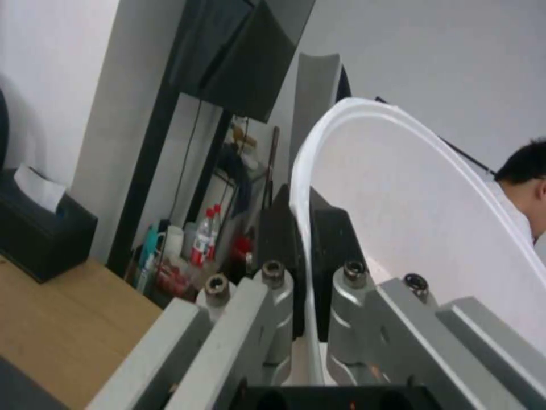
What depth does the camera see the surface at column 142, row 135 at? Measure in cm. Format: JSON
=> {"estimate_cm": 85.8}
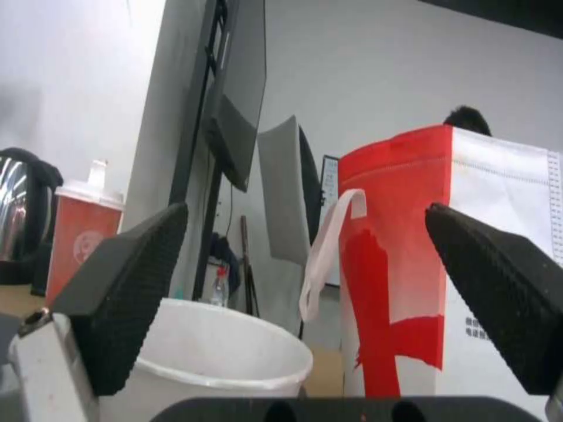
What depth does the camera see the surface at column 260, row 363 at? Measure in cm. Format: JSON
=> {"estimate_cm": 39.2}
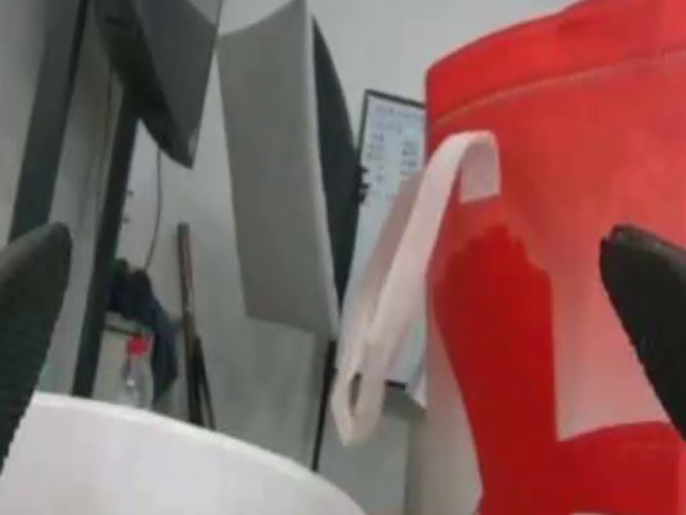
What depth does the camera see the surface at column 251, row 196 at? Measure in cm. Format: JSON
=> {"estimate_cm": 187.6}
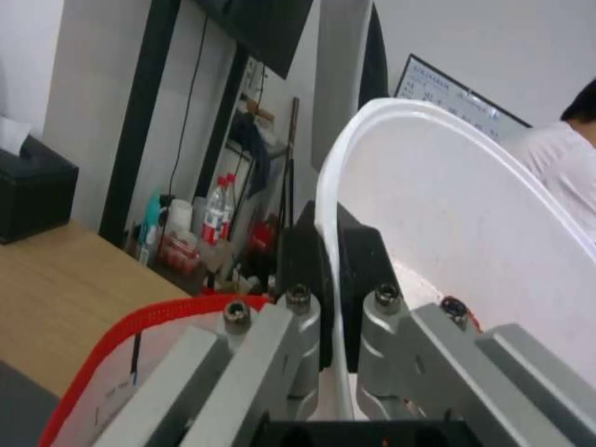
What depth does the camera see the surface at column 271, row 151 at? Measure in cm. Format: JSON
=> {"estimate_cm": 207.3}
